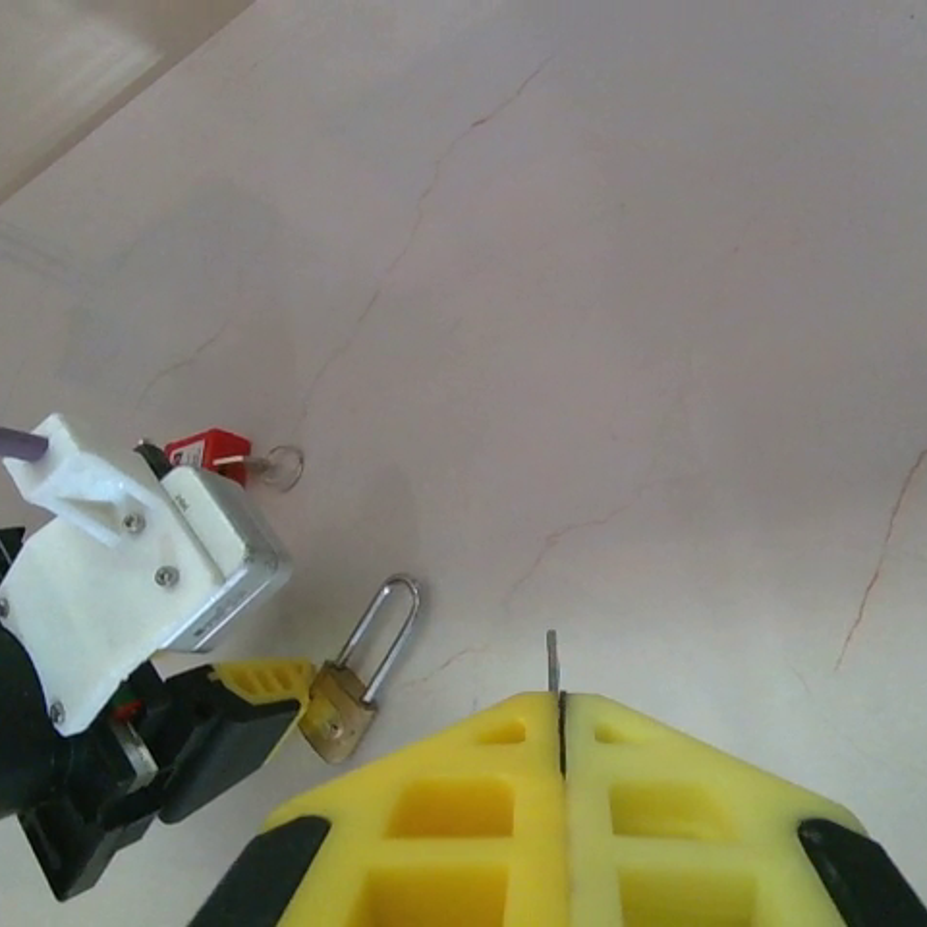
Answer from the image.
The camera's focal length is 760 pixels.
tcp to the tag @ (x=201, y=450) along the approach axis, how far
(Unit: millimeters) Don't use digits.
Two hundred fifty-nine millimetres
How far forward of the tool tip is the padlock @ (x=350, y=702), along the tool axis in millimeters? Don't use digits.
One hundred forty-four millimetres
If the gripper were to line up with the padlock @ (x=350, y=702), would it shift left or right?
Left
